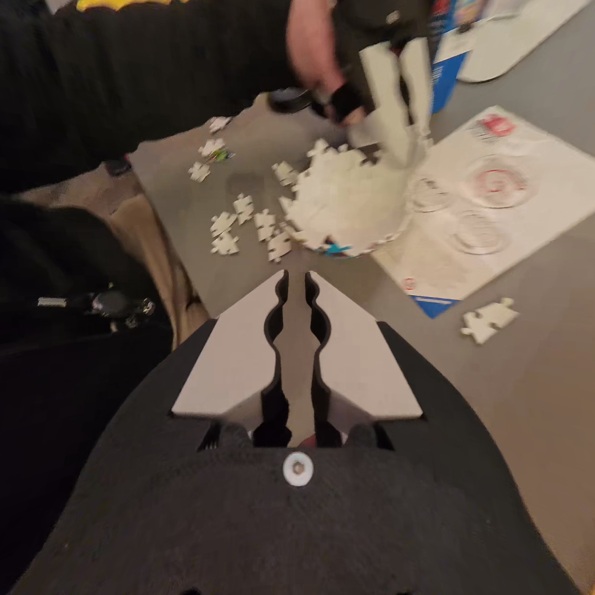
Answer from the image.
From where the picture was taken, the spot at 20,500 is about 0.171 metres away.
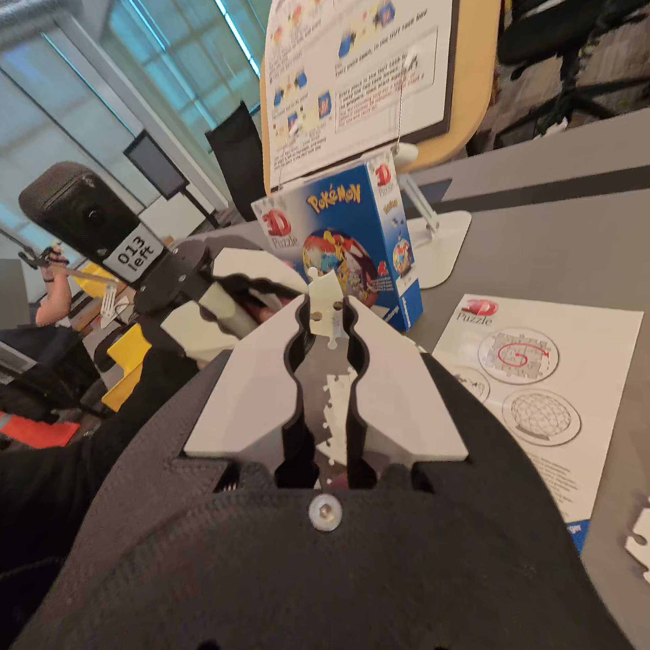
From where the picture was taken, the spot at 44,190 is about 0.156 metres away.
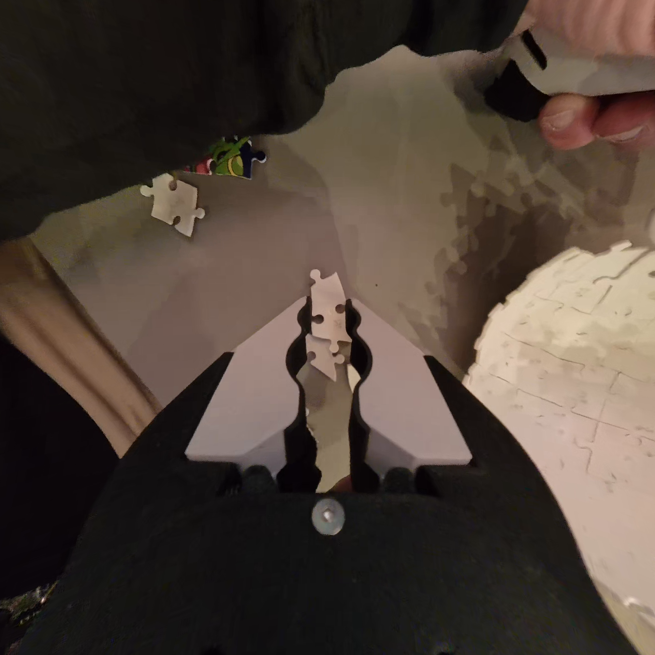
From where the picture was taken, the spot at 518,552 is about 0.046 metres away.
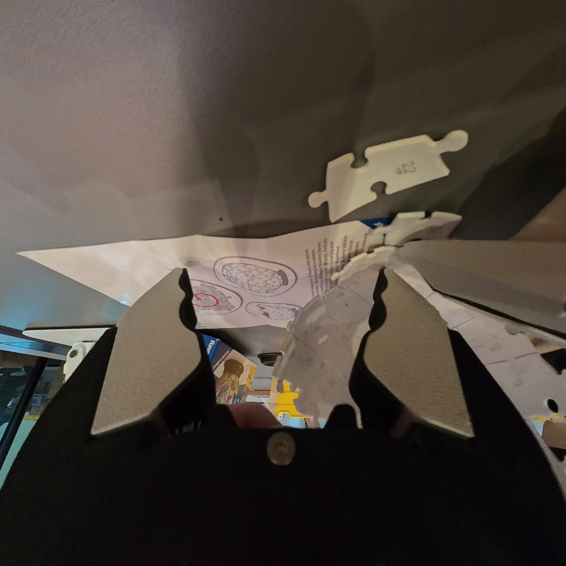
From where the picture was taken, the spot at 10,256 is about 0.132 metres away.
